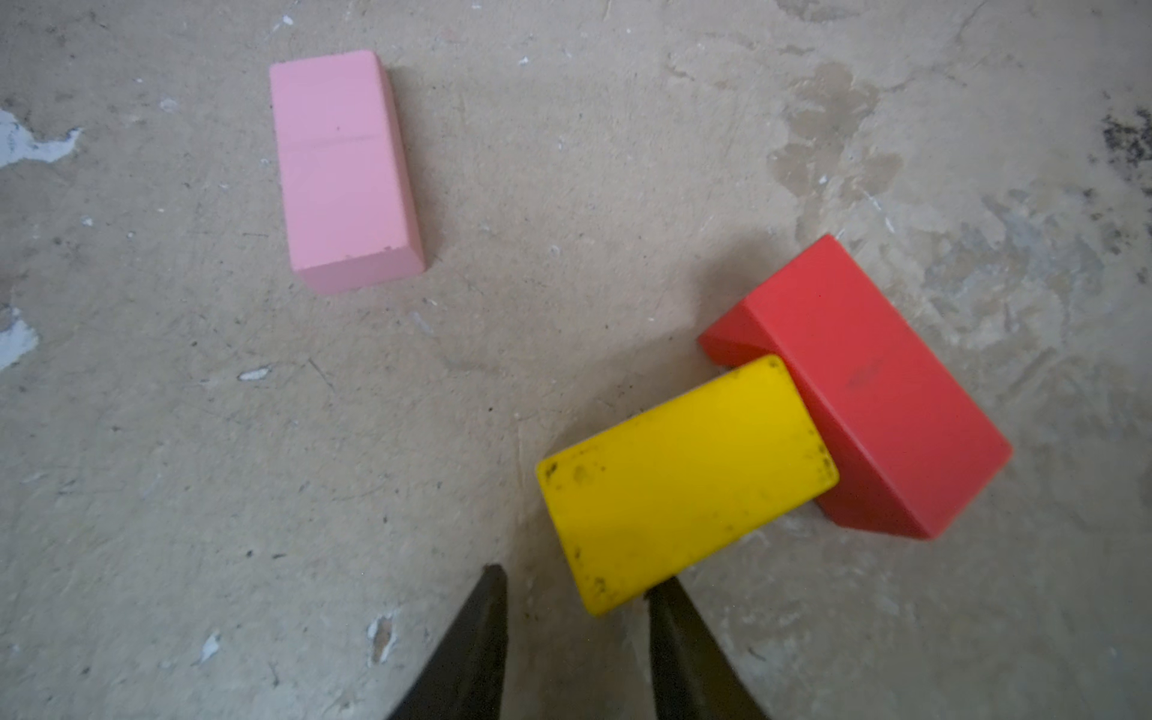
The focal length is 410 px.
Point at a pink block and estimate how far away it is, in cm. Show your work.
Pixel: (345, 168)
Edge pixels: (321, 57), (361, 285)
Apparent span = sqrt((361 - 321)**2 + (285 - 57)**2) = 231 px
Actual span ~ 6.2 cm
Distance from the camera = focal length * actual span / apparent span = 410 * 6.2 / 231 = 11.0 cm
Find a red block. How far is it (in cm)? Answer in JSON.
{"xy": [873, 386], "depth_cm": 8.8}
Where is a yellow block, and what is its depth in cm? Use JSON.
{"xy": [683, 480], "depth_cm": 8.1}
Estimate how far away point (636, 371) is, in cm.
11.6
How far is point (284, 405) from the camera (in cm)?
10.6
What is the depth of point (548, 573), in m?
0.102
